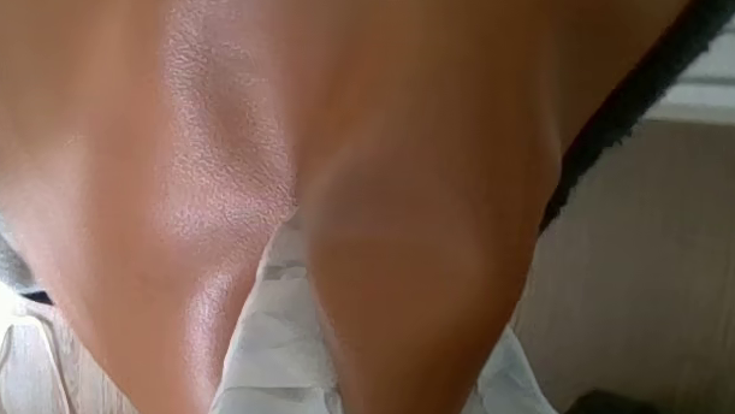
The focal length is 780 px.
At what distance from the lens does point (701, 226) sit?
72.2 cm

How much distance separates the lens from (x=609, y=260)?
2.543 feet

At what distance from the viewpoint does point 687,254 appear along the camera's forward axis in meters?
0.73

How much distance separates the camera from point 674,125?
2.422 ft

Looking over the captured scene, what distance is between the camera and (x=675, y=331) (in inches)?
28.94

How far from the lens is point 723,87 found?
2.149 feet
